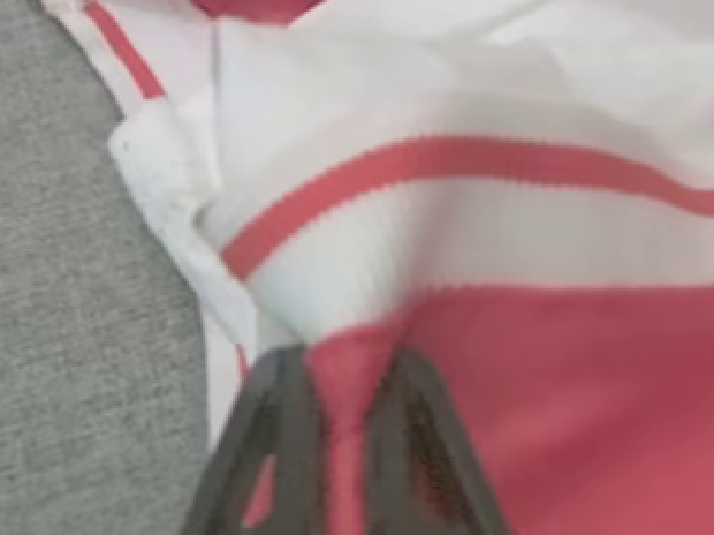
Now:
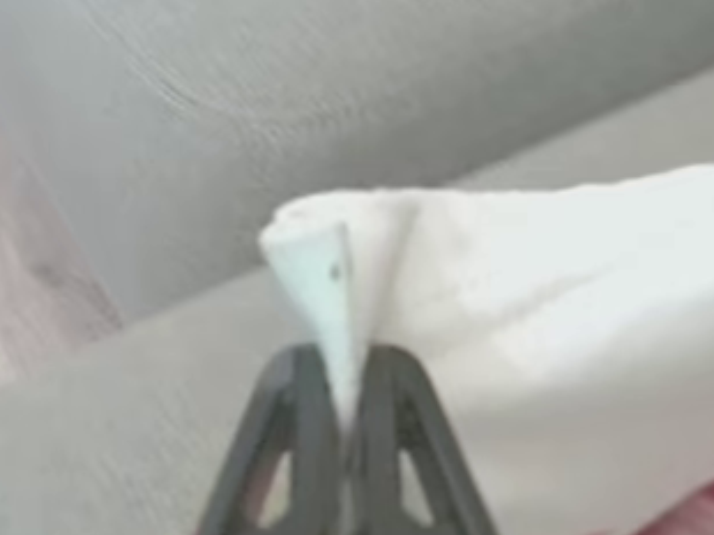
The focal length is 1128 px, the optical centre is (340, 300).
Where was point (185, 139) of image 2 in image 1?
out of view
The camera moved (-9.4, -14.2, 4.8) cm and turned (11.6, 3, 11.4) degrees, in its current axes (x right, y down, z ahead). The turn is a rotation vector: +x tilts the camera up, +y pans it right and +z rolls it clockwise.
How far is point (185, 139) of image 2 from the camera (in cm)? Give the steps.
Same point in image 1: out of view, so can't triangulate
Estimated depth ≈ 51.4 cm
